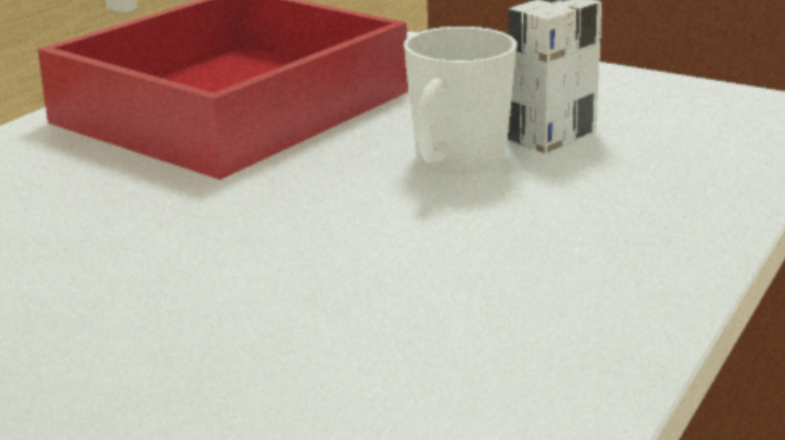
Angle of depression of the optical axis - 26°
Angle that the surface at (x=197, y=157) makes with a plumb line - 0°
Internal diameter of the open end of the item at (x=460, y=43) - 7.8 cm
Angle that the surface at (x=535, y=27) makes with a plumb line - 0°
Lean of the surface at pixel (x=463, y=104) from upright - 5°
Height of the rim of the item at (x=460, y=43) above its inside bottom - 8.3 cm
